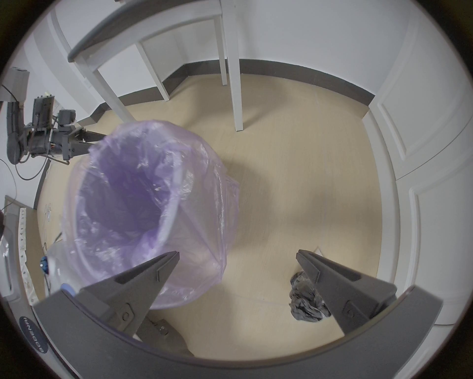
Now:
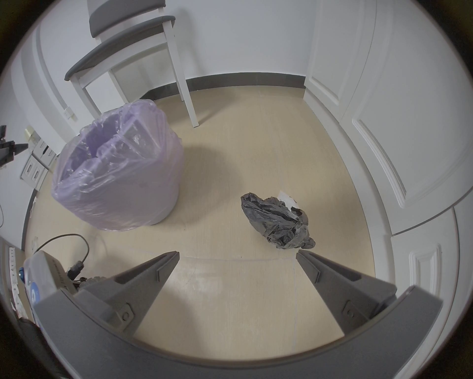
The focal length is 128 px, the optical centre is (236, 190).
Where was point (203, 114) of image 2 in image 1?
[250, 114]
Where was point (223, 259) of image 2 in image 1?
[247, 298]
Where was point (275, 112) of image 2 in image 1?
[332, 133]
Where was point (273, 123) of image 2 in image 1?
[329, 151]
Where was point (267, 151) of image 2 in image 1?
[317, 191]
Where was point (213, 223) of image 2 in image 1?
[245, 264]
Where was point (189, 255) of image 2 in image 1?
[217, 288]
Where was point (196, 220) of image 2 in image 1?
[229, 257]
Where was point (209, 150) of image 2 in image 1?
[253, 172]
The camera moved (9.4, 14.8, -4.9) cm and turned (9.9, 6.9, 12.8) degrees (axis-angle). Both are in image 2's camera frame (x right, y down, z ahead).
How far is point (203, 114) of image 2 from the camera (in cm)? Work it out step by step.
In image 1: (250, 114)
Lens distortion: too large to triangulate
Estimated depth: about 55.7 cm
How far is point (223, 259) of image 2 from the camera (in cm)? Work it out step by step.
In image 1: (247, 298)
Lens distortion: too large to triangulate
Estimated depth: about 26.8 cm
